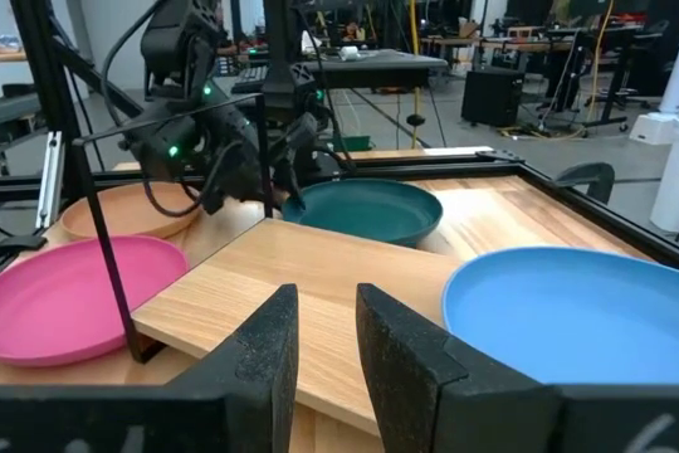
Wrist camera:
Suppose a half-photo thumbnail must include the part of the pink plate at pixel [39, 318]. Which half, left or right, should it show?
Left.
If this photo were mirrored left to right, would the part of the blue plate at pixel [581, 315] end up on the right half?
No.
